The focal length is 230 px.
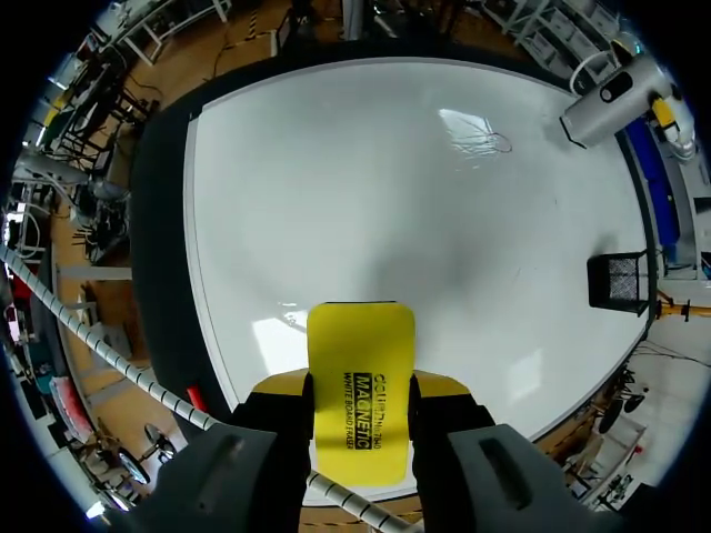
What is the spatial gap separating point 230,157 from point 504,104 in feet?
1.20

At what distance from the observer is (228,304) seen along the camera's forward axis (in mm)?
208

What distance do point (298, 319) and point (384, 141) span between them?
0.20m

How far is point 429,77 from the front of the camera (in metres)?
0.22

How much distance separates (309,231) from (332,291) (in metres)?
0.06

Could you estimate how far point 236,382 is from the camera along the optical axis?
20.7 cm

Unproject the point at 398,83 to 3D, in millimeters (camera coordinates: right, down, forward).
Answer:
(45, -231, 216)

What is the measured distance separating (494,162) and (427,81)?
136mm

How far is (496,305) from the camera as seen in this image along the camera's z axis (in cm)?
21.5

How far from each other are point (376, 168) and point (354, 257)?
9.1cm

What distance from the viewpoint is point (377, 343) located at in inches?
3.74

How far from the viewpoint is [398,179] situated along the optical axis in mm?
214

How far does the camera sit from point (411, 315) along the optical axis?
0.318 ft

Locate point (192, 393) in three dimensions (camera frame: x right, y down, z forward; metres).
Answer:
(-0.206, 0.149, 0.203)

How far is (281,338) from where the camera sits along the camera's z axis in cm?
20.9

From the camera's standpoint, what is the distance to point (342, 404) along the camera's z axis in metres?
0.09

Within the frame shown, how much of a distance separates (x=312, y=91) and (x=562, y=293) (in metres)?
0.40

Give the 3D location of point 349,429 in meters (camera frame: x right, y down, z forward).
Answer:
(-0.005, 0.072, 0.090)
